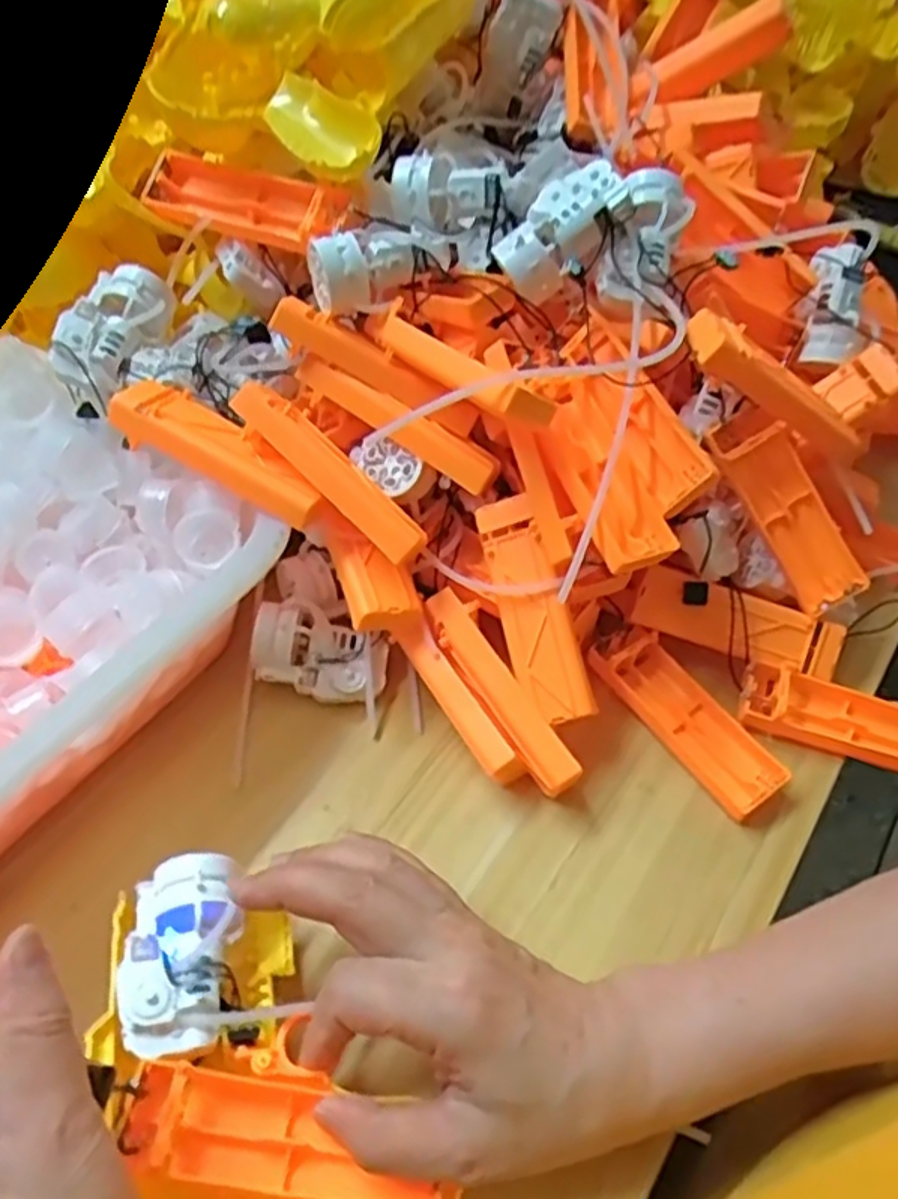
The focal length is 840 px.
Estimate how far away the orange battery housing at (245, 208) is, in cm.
43.1
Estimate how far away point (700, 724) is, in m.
0.408
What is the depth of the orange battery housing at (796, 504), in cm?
42.4
